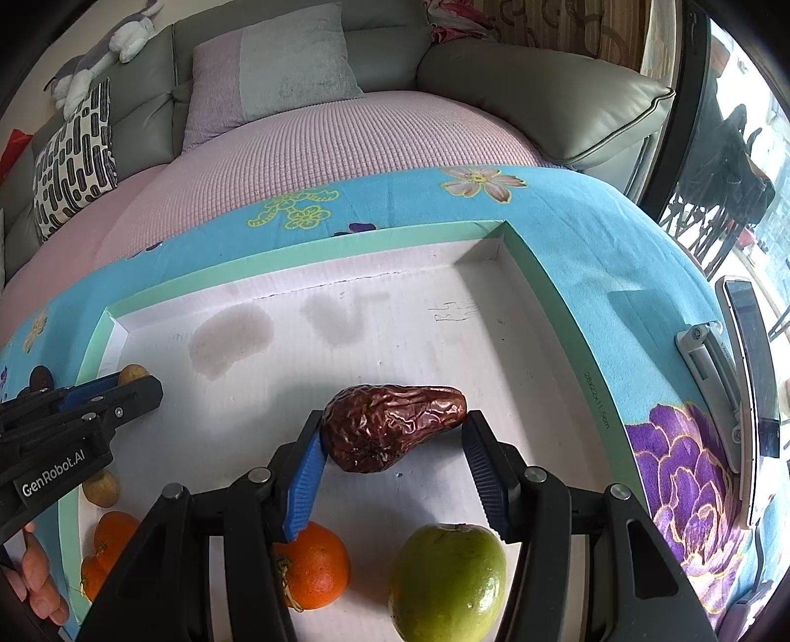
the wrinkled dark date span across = 1.1 in
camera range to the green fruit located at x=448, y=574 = 2.6 in
